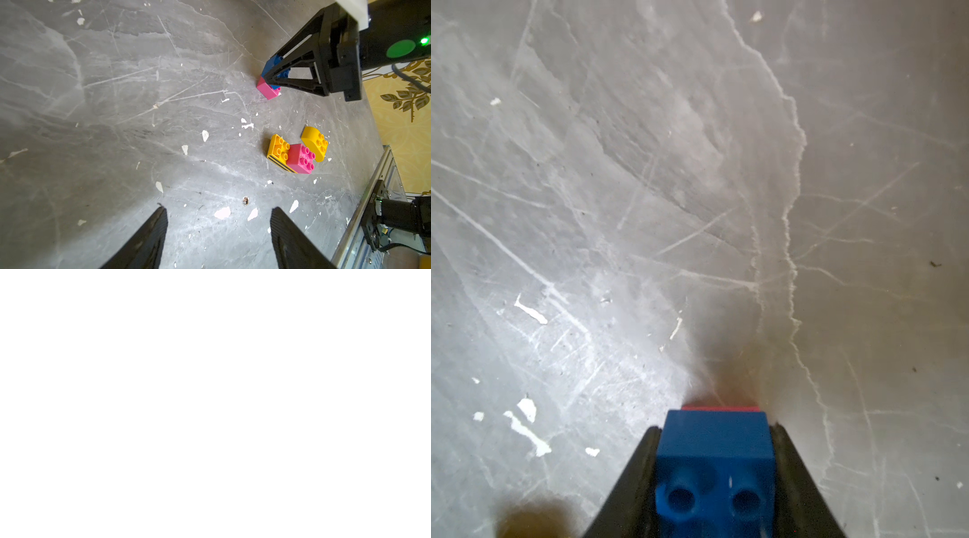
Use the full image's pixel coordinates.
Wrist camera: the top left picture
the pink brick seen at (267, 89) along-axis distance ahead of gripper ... 7 in
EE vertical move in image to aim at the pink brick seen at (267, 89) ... up
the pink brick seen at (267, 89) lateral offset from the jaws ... right: 3 in
